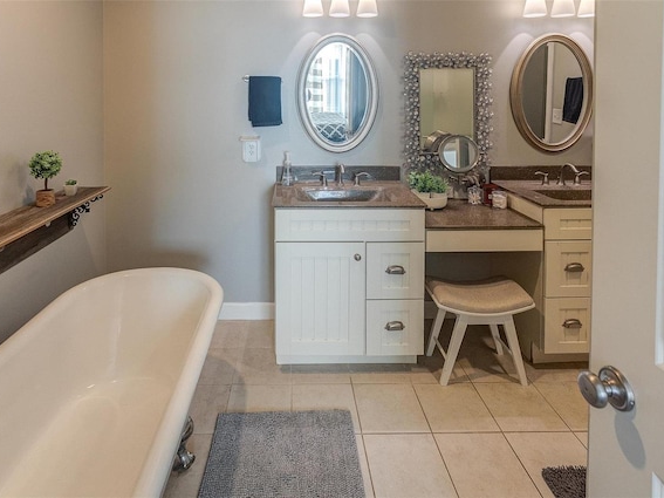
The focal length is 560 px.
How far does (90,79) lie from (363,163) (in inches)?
66.4

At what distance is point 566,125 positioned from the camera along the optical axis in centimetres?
351

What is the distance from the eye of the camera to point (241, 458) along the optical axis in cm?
215

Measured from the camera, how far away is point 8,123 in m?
2.23

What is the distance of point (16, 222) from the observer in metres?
2.08

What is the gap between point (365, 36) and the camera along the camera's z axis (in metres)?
3.41

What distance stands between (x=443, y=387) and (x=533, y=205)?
1.05 meters

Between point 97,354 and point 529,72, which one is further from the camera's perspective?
point 529,72

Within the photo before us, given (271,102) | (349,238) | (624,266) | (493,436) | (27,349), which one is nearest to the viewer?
(624,266)

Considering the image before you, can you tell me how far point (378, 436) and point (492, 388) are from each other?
0.74 metres

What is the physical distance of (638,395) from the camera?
0.70 m

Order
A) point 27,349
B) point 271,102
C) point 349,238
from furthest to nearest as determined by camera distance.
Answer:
1. point 271,102
2. point 349,238
3. point 27,349

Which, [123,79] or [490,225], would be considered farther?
[123,79]

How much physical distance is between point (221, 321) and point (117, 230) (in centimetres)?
89

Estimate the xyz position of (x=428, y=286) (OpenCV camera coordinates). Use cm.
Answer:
(50, 19, 290)

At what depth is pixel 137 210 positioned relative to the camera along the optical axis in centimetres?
353

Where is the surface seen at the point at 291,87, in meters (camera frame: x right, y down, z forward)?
(-0.25, -1.00, 3.44)

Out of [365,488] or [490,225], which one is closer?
[365,488]

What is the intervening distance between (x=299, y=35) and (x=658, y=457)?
3207 mm

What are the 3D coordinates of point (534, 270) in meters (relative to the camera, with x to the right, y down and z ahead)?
(1.07, 0.11, 2.96)

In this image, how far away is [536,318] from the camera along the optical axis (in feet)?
9.67

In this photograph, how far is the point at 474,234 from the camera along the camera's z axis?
2.84 meters

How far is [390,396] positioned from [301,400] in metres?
0.43
